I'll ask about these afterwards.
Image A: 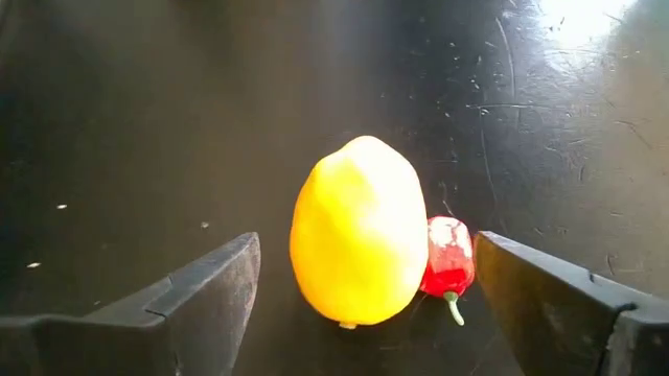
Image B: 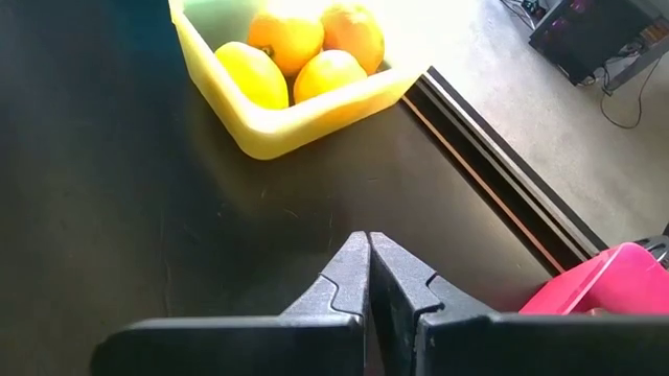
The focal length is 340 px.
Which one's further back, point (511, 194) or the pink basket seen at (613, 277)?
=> point (511, 194)
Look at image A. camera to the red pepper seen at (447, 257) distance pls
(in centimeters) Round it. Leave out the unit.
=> 15
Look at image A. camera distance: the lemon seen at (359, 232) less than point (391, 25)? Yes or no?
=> Yes
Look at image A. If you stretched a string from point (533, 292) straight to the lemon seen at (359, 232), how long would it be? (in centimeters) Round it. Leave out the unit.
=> 6
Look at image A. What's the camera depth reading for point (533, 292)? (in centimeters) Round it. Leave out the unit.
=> 8
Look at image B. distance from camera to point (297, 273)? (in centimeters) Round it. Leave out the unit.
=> 23
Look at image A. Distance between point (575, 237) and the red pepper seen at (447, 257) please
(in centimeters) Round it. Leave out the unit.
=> 8
